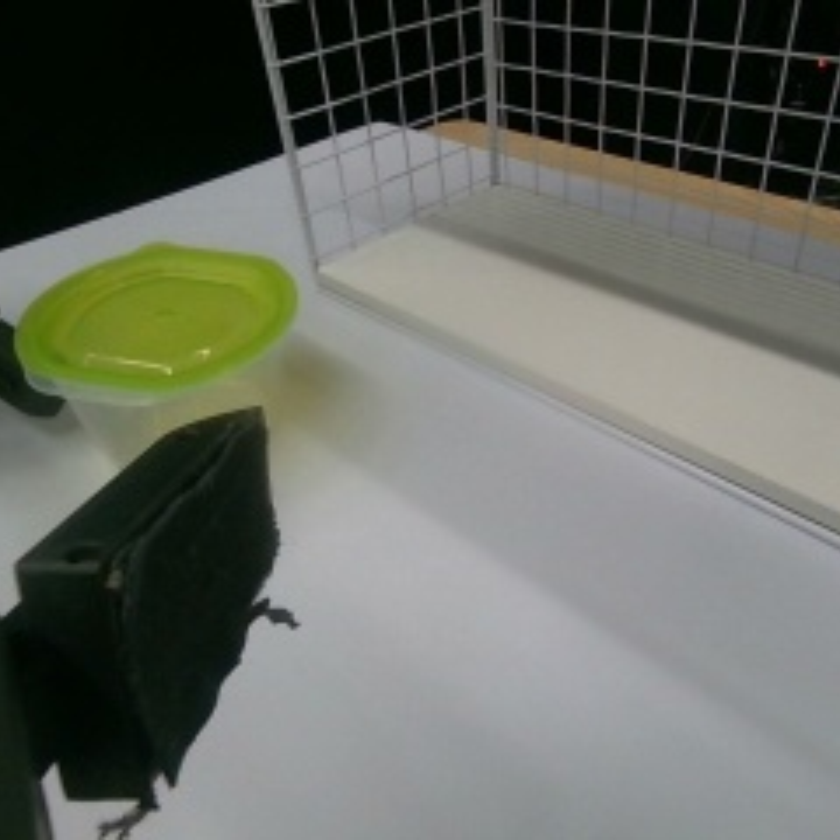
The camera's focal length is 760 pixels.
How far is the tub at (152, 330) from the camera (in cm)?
29.1
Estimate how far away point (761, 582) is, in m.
0.260
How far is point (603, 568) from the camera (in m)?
0.268
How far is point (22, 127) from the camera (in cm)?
70.0
